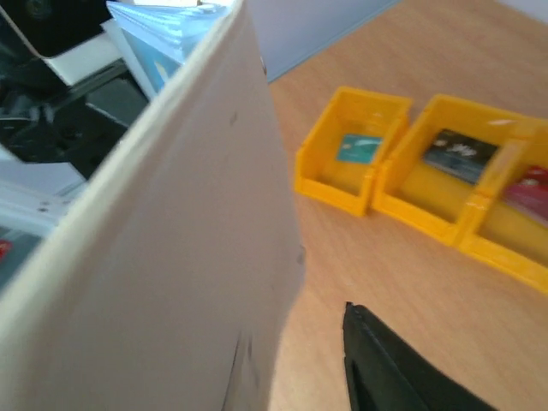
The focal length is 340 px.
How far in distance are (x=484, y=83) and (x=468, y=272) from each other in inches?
12.54

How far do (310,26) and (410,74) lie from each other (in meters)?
0.27

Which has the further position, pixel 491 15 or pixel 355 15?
pixel 355 15

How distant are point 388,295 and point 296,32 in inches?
22.92

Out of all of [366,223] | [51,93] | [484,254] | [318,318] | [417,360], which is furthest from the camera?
[366,223]

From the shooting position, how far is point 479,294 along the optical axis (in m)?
0.41

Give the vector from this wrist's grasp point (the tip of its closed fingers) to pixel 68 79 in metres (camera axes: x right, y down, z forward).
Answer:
(-0.094, -0.091, 0.058)

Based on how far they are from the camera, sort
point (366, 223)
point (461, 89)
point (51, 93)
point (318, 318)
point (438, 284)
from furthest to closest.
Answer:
point (461, 89) > point (366, 223) > point (318, 318) > point (438, 284) > point (51, 93)

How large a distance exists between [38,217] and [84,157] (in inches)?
13.03

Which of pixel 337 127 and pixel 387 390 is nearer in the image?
pixel 387 390

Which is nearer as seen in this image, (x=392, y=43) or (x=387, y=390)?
(x=387, y=390)

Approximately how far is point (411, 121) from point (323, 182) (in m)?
0.18

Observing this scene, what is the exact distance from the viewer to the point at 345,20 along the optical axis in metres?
0.76

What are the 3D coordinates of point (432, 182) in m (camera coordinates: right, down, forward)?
(0.236, -0.030, 0.490)

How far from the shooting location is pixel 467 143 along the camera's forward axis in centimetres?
48.2

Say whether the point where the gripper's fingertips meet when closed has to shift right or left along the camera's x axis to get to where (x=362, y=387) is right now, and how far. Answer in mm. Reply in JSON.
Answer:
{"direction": "right", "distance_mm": 22}

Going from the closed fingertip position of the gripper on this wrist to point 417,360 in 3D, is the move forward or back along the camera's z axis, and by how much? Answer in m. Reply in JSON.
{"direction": "back", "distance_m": 0.034}

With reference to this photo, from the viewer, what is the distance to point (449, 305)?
41.4cm

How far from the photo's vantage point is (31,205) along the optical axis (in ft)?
1.41

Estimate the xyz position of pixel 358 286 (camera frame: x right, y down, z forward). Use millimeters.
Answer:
(120, 115, 464)

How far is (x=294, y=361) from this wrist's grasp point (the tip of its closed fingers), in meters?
0.40

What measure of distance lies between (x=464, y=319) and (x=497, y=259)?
0.08m

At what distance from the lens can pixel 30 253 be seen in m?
0.74

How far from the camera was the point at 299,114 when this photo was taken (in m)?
0.65

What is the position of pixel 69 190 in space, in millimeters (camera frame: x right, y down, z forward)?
(-471, -29, 779)

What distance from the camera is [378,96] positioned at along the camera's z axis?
1.662 ft

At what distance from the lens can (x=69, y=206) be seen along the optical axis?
17.93 inches
